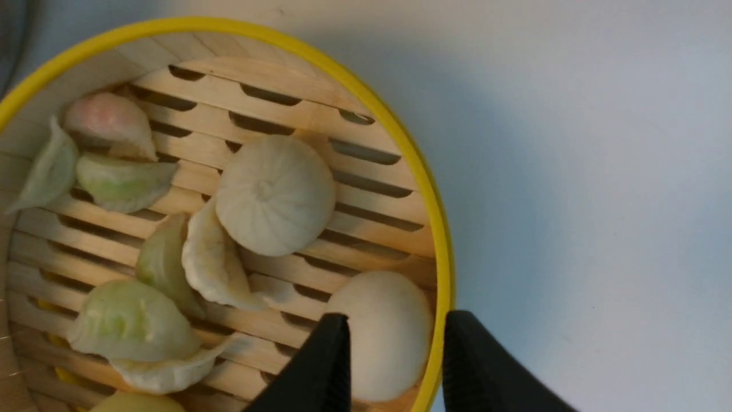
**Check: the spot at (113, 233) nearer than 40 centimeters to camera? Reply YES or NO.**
YES

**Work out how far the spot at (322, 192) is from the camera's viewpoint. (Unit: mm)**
226

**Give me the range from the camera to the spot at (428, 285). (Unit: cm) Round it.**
24

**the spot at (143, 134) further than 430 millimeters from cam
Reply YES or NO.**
NO

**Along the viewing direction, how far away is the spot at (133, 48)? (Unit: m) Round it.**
0.24

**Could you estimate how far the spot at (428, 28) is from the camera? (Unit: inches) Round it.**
10

